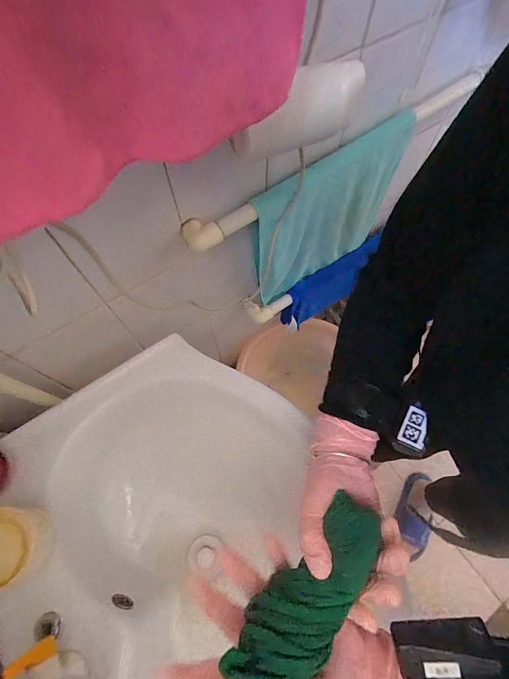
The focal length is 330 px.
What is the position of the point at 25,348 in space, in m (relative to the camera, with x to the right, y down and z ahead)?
(-0.331, 0.013, 0.480)

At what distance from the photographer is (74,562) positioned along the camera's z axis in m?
0.433

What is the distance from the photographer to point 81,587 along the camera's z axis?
42.3 cm

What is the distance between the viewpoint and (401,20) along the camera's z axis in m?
0.469

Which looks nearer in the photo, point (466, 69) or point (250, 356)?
point (466, 69)

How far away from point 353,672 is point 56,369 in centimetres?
54.5

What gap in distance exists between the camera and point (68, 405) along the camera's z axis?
1.612ft

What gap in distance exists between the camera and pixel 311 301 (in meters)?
0.867

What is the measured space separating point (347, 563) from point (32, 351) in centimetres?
49.2

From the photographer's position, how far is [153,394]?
512 millimetres

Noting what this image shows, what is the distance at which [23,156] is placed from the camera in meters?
0.174

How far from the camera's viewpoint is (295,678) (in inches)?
9.46

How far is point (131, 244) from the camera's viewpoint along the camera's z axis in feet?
1.527

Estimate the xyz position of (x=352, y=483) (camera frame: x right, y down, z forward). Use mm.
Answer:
(96, 141, 326)

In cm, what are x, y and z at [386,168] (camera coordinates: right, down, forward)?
(25.1, -32.6, 63.3)

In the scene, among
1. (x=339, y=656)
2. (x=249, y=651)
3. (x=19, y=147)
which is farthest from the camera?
(x=339, y=656)

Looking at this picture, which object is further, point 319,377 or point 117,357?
point 319,377

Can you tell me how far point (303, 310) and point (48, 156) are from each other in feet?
2.443

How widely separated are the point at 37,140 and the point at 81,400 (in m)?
0.403

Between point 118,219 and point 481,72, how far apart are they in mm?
741

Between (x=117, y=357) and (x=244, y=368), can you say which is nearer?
(x=117, y=357)

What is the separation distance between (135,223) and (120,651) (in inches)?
20.86

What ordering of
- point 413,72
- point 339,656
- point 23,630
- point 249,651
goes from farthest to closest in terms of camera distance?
point 413,72
point 23,630
point 339,656
point 249,651
